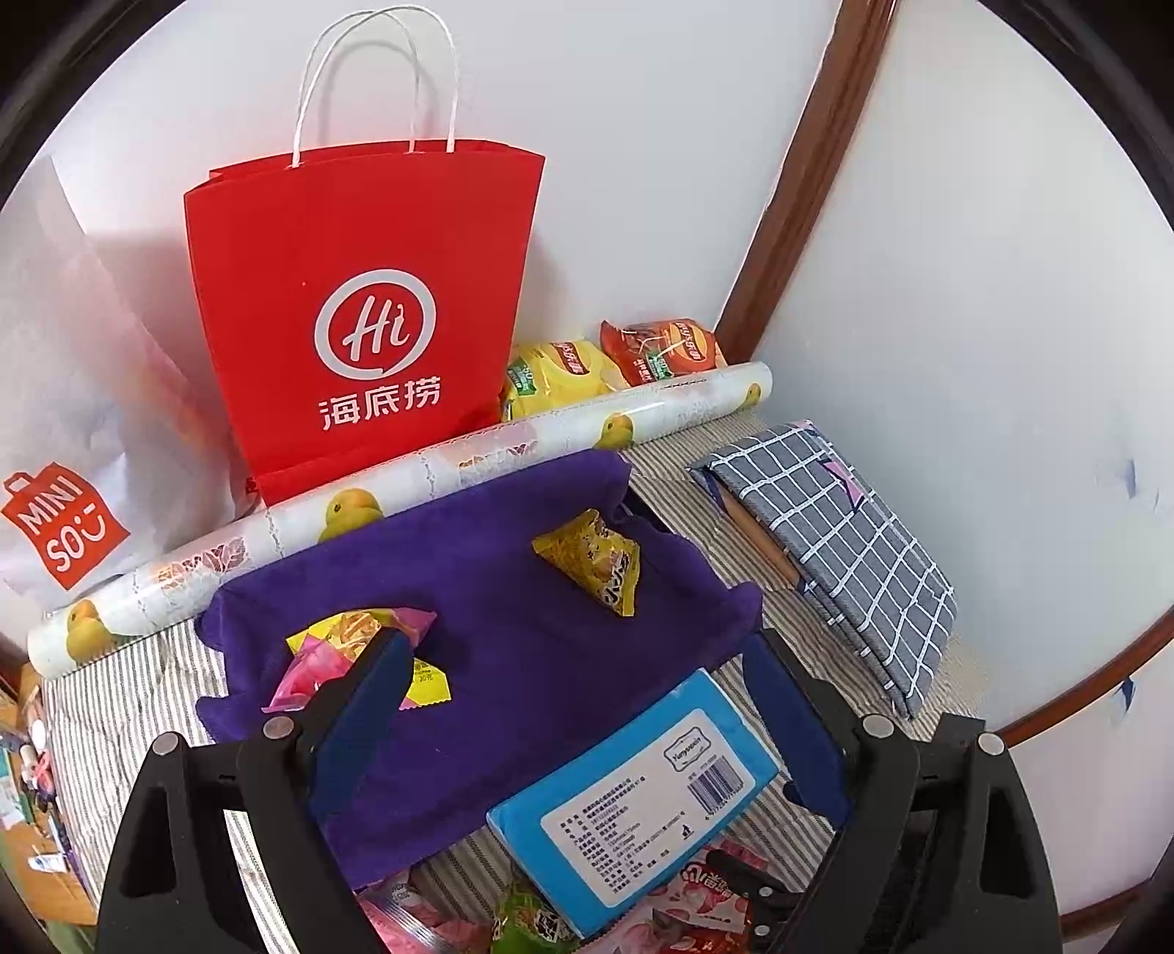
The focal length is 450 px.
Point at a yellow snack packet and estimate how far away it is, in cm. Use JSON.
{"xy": [595, 562], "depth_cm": 31.9}
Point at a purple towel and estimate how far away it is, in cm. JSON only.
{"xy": [478, 588], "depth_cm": 32.4}
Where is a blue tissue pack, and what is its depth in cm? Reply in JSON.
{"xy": [632, 800], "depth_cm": 19.9}
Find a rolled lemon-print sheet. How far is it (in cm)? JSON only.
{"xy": [441, 470], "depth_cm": 32.4}
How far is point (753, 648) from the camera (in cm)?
10.2
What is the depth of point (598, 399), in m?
0.417
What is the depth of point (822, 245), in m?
0.513
